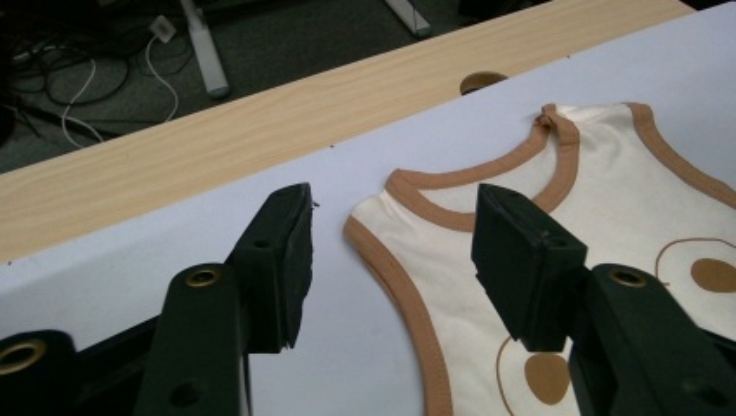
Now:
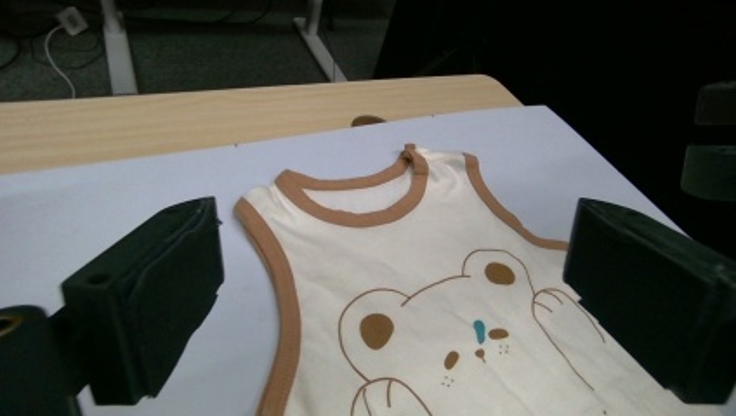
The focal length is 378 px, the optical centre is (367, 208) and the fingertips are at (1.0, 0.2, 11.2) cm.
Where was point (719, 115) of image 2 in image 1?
out of view
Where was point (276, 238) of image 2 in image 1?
[400, 263]
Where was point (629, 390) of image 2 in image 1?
out of view
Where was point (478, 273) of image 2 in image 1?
[681, 277]
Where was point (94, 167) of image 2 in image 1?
[195, 202]
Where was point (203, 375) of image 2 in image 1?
out of view
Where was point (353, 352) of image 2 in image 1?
[521, 411]
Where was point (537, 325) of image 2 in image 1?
out of view
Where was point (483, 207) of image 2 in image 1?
[668, 176]
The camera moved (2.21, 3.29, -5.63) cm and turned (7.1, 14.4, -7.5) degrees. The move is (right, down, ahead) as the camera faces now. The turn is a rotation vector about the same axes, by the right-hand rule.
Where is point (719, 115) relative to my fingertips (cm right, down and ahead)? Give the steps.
In image 1: out of view, so can't triangulate
Estimated depth ≈ 21.4 cm
Right of the camera ≈ 20.1 cm
Down from the camera ≈ -5.3 cm
From the fingertips = (right, down, depth) - fingertips = (20.1, -5.3, 21.4) - (1.0, 0.2, 11.2) = (19.1, -5.5, 10.2) cm
Is that point where the fingertips would close? no
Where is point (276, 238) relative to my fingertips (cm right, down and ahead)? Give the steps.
In image 1: (400, 263)
Lens distortion: small
Corrected for the turn = (400, 263) rotated by (-7.1, -14.4, 7.5) degrees = (293, 311)
Parallax in y = 311 - 238 = 73 px
Pixels from centre = 311 - 208 = 103 px
Depth = (focal length * move down - pixels from centre * move ahead) / parallax = (378 * 3.29 - 103 * (-5.63)) / 73 = (1243.62 - (-579.89)) / 73 = 1823.51 / 73 = 25.0 cm
Right of the camera = (x - centre x) * depth / focal length = (276 - 367) * 25.0 / 378 = -6.0 cm
Down from the camera = (y - centre y) * depth / focal length = (238 - 208) * 25.0 / 378 = 2.0 cm
From the fingertips = (right, down, depth) - fingertips = (-6.0, 2.0, 25.0) - (1.0, 0.2, 11.2) = (-7.0, 1.8, 13.8) cm
Is that point where the fingertips would close? no
